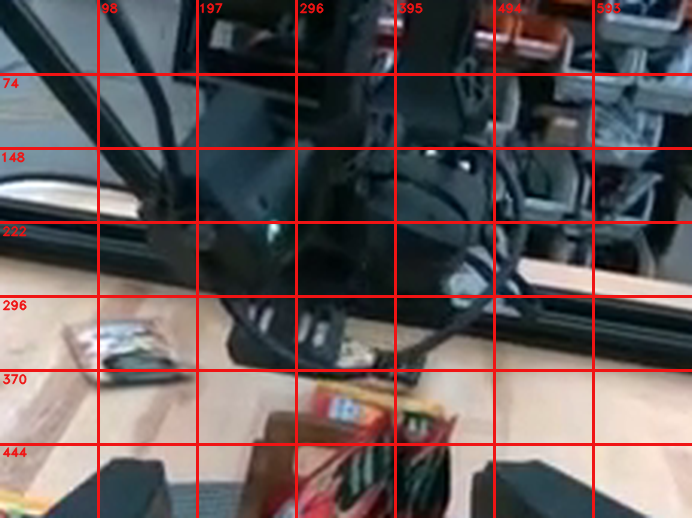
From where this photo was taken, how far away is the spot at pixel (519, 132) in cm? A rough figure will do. 233
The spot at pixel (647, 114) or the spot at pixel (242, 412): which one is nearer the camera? spot at pixel (242, 412)
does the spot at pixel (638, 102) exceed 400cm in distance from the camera nope
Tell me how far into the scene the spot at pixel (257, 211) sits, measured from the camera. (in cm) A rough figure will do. 40
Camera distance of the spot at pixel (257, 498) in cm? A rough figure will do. 39
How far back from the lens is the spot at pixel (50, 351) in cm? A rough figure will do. 57
